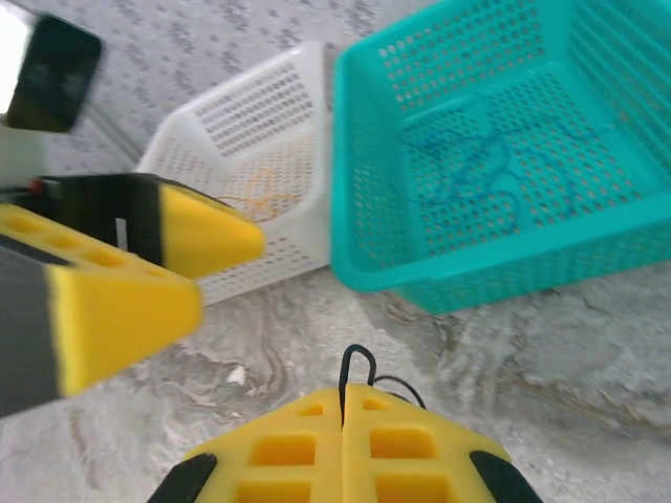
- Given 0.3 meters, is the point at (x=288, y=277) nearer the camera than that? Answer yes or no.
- no
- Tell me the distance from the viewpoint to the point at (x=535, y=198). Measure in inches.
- 13.8 inches
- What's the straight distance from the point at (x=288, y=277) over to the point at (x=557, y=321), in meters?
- 0.243 meters
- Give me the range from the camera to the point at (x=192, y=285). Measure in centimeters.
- 12.1 centimeters
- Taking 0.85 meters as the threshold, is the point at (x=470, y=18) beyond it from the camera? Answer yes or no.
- no
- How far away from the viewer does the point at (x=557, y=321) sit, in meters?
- 0.284 meters
